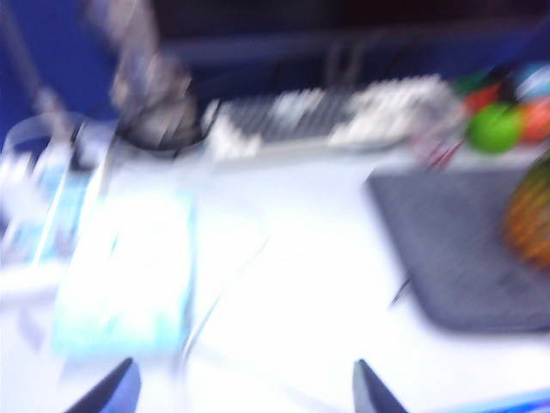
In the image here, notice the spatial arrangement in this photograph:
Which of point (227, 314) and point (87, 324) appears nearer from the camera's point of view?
point (87, 324)

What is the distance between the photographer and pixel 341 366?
1.190 feet

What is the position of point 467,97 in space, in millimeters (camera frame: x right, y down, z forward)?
(316, -188, 671)

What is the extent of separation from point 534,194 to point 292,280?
27.9 cm

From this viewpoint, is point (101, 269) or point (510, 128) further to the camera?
point (510, 128)

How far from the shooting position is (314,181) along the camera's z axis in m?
0.593

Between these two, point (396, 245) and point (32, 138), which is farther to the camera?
point (32, 138)

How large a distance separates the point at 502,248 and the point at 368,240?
5.92 inches

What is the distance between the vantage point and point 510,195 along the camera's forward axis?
528 millimetres

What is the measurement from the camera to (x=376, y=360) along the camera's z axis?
366 millimetres

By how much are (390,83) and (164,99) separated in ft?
1.380

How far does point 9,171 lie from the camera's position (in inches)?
17.07

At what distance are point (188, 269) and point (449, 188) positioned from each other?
1.198 feet

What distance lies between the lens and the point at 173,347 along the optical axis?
36.1 centimetres

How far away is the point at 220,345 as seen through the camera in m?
0.380

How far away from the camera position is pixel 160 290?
36.8 centimetres

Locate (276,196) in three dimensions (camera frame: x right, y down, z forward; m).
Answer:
(-0.009, -0.016, 0.563)
